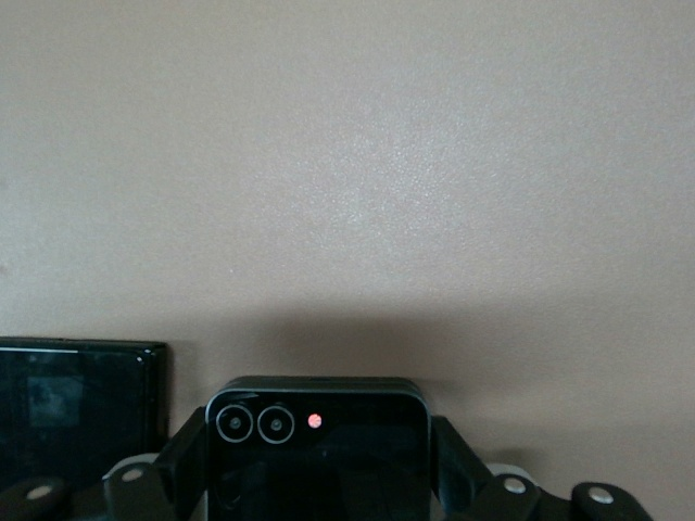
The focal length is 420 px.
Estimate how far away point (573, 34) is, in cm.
14.0
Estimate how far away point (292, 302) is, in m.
0.15
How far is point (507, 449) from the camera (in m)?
0.14
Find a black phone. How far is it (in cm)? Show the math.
Pixel: (310, 447)
Endpoints: (207, 448), (429, 448)
Span in the image = 429 - 207 = 222 px
True span ≈ 6.9 cm
Depth = focal length * true span / span in the image = 420 * 6.9 / 222 = 13.1 cm
